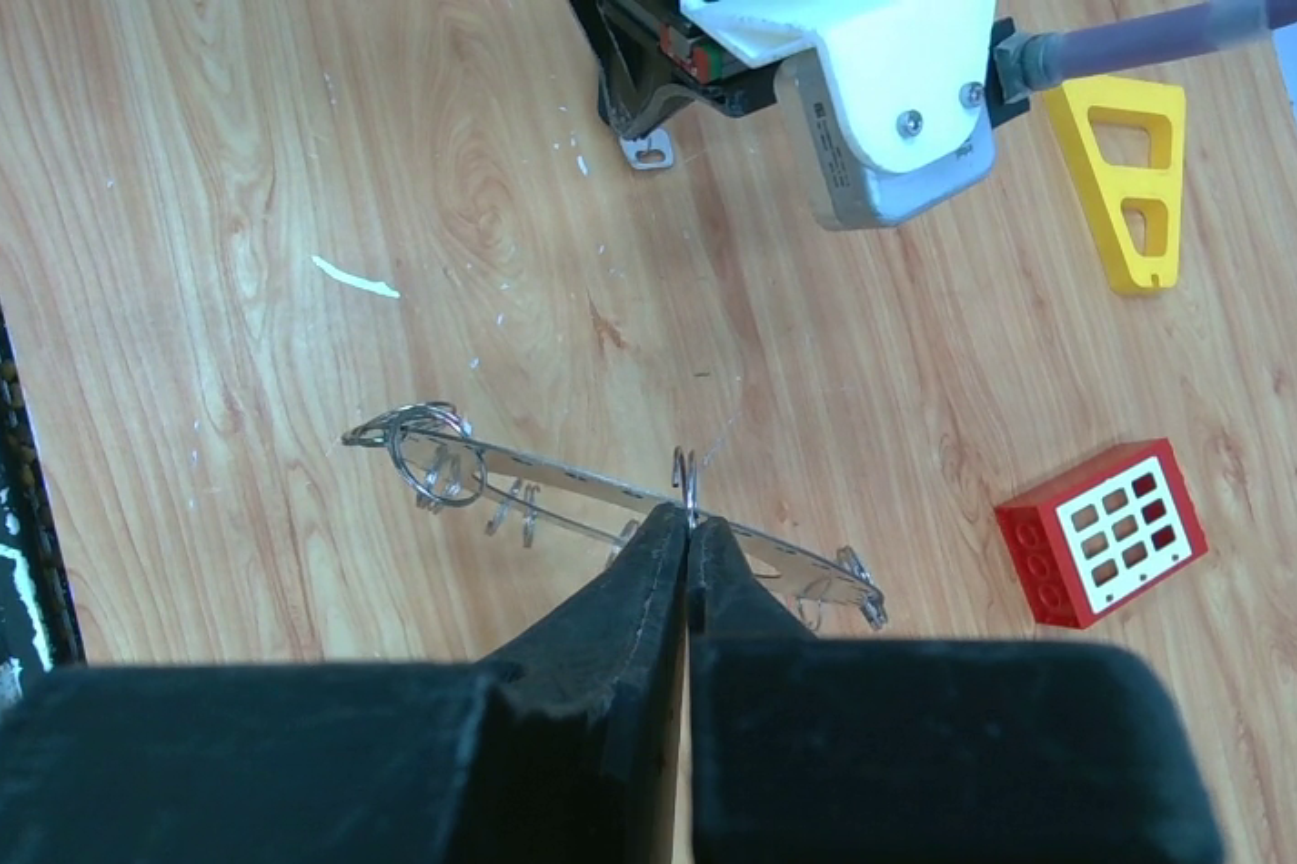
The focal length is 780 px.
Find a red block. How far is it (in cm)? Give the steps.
Position in the image: (1101, 528)
Opposite edges: (1072, 470), (1135, 595)
Apparent size = √((1135 - 1072)² + (595 - 470)²) = 140 px
Real size ≈ 6.7 cm
Depth = focal length · real size / apparent size = 780 · 6.7 / 140 = 37.3 cm
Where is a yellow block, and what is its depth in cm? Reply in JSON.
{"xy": [1106, 99], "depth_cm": 43.9}
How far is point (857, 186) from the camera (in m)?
0.18
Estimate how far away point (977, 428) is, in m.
0.40
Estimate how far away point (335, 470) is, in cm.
29.2
